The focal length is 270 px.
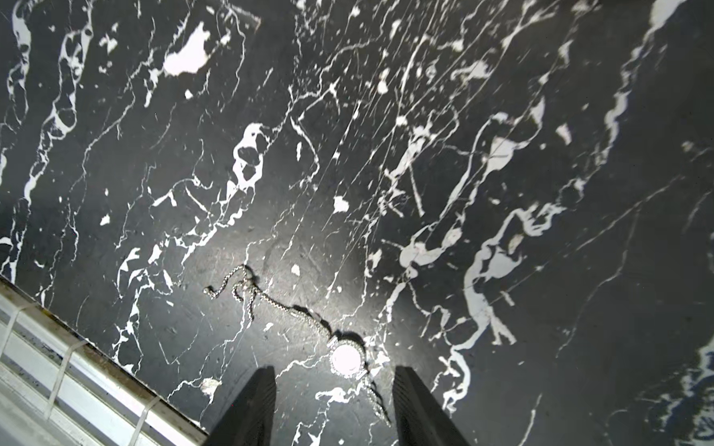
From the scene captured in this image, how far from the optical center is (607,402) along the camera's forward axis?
165mm

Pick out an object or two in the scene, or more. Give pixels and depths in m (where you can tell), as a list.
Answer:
- silver chain watch (347, 358)
- bench (503, 191): 0.168 m

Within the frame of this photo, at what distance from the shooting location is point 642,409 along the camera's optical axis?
0.163 m

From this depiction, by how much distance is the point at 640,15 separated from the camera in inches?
6.37

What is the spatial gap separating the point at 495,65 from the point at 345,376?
0.664 feet

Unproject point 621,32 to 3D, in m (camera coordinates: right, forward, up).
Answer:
(0.146, 0.163, 0.099)

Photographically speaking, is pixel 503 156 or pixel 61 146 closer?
pixel 503 156

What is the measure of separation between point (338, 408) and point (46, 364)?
0.788 feet

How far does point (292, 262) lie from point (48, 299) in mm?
207

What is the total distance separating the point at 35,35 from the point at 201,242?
20.6cm

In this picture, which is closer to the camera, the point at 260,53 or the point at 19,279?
the point at 260,53

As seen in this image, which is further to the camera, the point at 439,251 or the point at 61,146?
the point at 61,146

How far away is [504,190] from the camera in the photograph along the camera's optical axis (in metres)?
0.168

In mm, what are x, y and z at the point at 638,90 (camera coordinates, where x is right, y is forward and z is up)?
(155, 162, 68)

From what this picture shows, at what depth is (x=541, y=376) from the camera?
0.167 metres

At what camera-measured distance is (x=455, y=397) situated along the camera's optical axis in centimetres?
17.2

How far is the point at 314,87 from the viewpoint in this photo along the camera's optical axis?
0.177m

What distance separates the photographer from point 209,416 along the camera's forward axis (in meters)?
0.187
